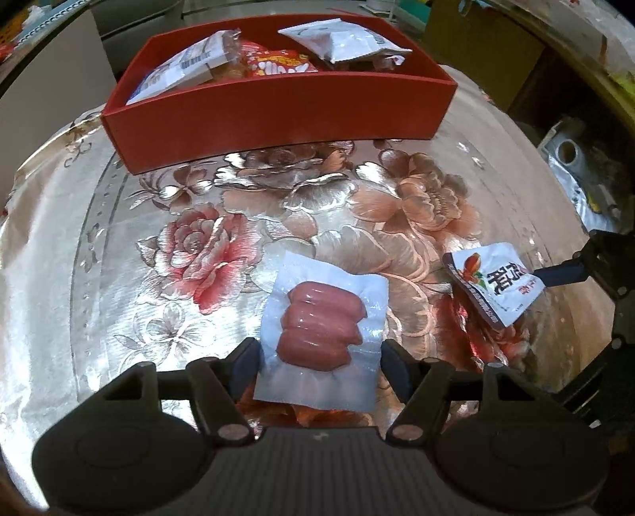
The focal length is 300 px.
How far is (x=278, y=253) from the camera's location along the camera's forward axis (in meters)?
0.188

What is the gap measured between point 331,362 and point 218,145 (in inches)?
7.14

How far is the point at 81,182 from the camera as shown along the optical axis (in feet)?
0.653

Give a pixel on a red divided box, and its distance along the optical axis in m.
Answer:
(278,111), 0.192 m

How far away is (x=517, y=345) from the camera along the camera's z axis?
7.10 inches

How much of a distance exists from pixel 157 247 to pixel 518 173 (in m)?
0.343

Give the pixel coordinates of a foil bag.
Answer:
(574,188)

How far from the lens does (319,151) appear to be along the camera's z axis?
22.6 cm

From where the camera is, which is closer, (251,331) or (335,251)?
(251,331)

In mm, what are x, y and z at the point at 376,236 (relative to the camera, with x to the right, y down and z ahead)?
(39, -27, 200)

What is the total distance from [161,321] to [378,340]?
0.426ft

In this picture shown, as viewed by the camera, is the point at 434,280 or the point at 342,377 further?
the point at 434,280

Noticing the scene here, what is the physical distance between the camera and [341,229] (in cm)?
19.9

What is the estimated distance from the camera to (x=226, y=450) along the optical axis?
0.175ft

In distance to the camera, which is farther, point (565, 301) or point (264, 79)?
point (565, 301)

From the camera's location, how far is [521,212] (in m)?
0.229

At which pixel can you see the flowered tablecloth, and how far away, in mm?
[191, 246], 184 mm

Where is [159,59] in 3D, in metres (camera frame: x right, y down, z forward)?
(-0.185, -0.250, 0.234)

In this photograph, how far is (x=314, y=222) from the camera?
19.9cm

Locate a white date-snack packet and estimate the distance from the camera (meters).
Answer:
[496,284], 0.179 meters

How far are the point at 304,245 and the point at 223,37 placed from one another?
199mm
